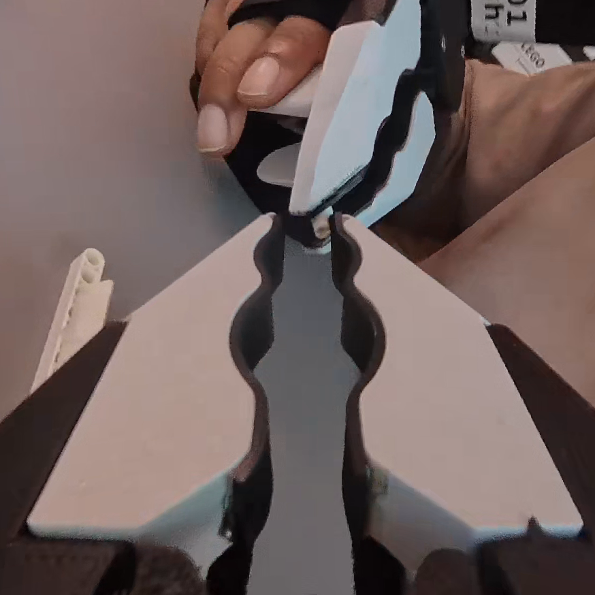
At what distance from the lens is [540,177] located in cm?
34.3

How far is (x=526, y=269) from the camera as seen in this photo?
30.1 cm

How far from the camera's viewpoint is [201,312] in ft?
0.324

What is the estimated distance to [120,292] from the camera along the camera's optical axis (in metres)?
0.190

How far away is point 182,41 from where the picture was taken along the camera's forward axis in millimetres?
332

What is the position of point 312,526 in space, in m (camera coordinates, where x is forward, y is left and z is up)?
(0.209, -0.006, -0.084)

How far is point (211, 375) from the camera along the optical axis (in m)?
0.086

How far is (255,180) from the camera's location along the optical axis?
294mm

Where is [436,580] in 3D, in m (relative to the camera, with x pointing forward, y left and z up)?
(0.060, -0.015, -0.030)

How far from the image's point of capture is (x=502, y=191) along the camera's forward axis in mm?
396

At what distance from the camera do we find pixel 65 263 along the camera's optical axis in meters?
0.177

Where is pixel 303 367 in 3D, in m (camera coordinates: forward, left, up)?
(0.256, -0.003, -0.031)
